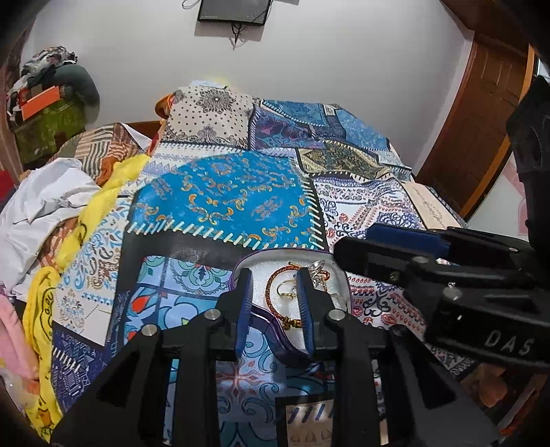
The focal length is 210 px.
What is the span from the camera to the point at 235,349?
0.068 metres

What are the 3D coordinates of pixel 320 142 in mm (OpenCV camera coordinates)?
(108, -191, 479)

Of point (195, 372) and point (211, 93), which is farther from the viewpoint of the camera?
point (211, 93)

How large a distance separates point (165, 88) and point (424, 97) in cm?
211.8

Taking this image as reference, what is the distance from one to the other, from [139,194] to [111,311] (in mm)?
133

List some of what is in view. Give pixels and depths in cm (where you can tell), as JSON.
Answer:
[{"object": "purple-rimmed jewelry box", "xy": [339, 275]}, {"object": "gold ring", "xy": [287, 294]}, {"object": "patchwork bedspread", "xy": [223, 193], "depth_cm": 25.2}, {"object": "braided orange-gold bracelet", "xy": [270, 292]}, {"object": "wooden door", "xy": [481, 120]}]

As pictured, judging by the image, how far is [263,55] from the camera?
103.1cm

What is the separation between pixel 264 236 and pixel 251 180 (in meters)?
0.096

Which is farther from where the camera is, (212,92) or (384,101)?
(384,101)

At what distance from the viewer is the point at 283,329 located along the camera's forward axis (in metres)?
0.134

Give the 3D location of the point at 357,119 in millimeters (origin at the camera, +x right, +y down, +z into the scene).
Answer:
(324, -409, 727)

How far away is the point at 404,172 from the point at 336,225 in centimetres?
48.6

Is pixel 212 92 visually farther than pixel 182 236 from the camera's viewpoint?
Yes

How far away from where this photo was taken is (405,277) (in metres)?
0.075

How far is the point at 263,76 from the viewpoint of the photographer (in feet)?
3.747

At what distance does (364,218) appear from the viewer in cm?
26.7

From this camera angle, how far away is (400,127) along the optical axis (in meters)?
1.569

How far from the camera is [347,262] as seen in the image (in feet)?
0.361
